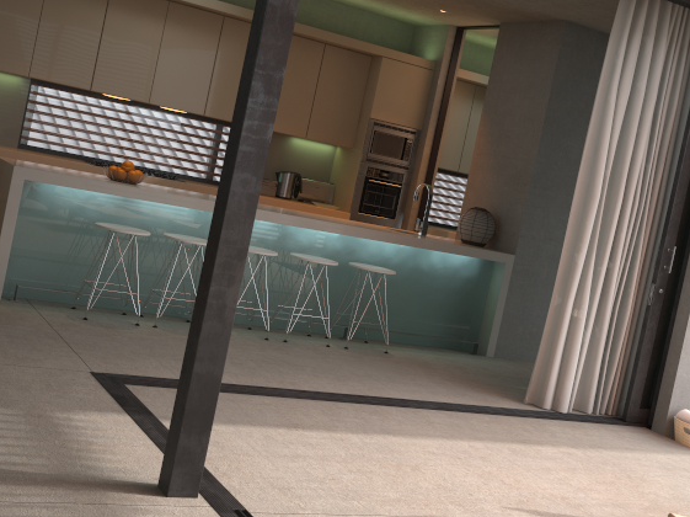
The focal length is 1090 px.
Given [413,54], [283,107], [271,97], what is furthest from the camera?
[413,54]

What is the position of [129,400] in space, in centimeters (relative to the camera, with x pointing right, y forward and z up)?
(-105, 549, -70)

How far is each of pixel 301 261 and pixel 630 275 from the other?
2437 millimetres

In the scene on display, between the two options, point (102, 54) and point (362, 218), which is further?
point (362, 218)

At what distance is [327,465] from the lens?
5.08 metres

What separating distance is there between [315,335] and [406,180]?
2.89 metres

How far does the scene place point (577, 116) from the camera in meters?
9.28

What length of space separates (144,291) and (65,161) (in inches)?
80.0

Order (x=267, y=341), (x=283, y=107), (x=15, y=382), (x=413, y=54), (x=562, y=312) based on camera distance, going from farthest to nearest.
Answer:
(x=413, y=54), (x=283, y=107), (x=267, y=341), (x=562, y=312), (x=15, y=382)

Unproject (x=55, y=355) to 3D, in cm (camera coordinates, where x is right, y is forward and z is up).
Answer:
(-158, 618, -53)

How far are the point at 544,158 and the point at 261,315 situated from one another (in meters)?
2.80

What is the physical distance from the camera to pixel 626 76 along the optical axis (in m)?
7.26

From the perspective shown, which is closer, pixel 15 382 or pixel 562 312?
pixel 15 382

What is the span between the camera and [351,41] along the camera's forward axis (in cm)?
1048

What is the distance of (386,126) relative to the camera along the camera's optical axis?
10803mm

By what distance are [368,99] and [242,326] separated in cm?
337

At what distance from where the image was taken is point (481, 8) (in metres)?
9.41

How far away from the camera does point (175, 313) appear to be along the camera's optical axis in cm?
820

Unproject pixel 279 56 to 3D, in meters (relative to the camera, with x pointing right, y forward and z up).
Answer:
(-0.24, 4.07, 0.76)

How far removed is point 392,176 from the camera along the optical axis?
35.8 feet

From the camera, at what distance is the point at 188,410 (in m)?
4.15

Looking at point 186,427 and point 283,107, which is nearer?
point 186,427

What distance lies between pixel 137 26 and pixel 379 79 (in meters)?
2.36
